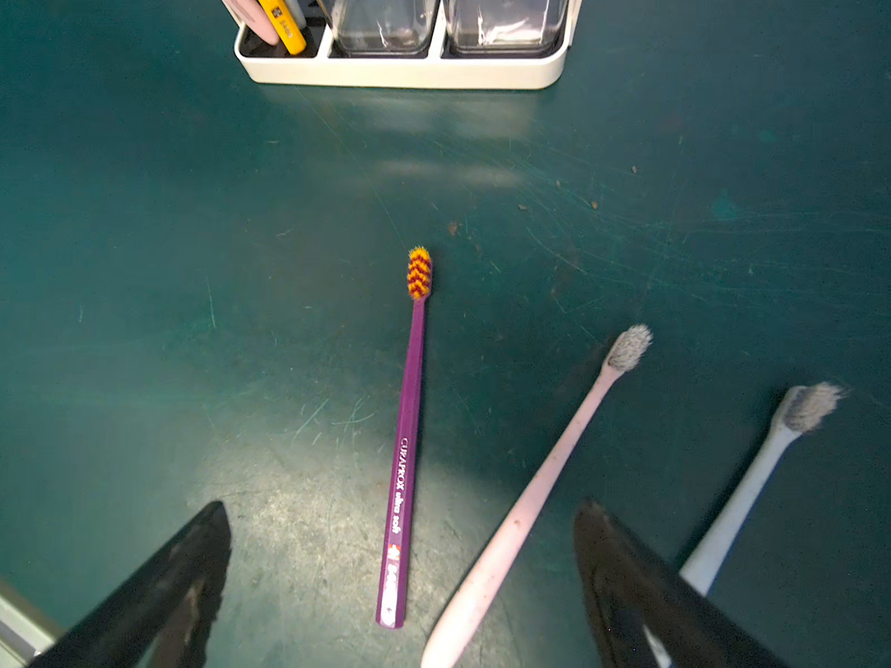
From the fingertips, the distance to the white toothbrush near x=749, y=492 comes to 7.2 inches.
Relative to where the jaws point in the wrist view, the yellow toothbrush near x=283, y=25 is 5.4 inches up.
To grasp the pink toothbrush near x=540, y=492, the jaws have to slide right.
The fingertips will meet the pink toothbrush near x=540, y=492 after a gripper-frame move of 2.9 inches to the right, 2.8 inches down and 2.7 inches forward.
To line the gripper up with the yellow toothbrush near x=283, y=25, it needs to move 3.0 inches to the left.
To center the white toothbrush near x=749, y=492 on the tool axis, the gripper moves 6.4 inches to the right and 2.3 inches down.
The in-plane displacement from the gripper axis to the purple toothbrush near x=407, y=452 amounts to 0.3 inches to the right and 2.6 inches down.
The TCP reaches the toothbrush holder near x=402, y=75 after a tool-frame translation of 0.1 inches to the right, 4.3 inches up and 9.1 inches forward.
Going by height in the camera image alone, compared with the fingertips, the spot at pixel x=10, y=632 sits lower.
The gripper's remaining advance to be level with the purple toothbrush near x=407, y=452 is 3.5 inches.
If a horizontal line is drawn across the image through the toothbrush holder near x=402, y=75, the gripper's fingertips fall below it.
